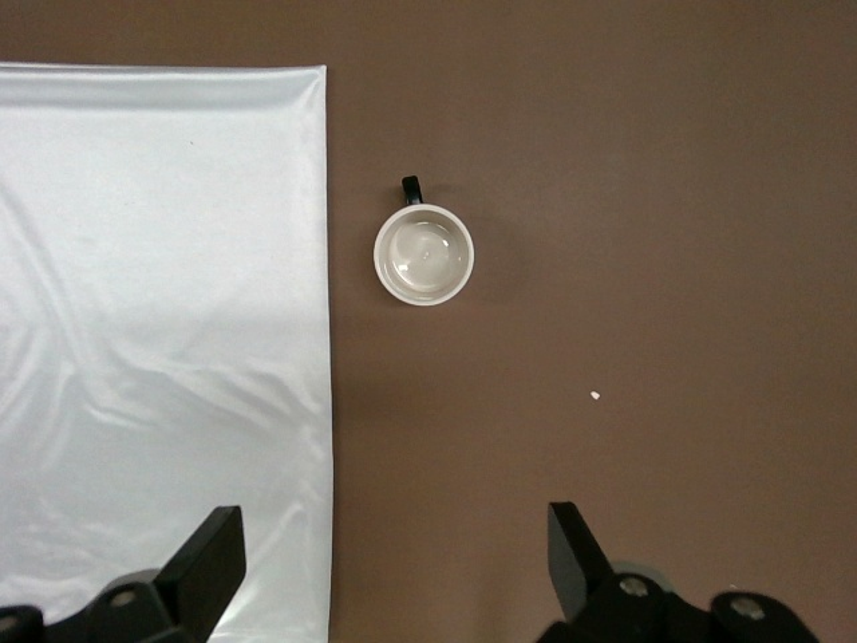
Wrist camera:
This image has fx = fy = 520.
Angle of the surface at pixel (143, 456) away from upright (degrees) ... 90 degrees
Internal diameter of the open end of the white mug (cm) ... 9.1 centimeters
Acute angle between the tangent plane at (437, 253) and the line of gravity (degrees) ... 87 degrees
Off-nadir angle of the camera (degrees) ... 7 degrees
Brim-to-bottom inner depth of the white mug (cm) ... 6.7 centimeters
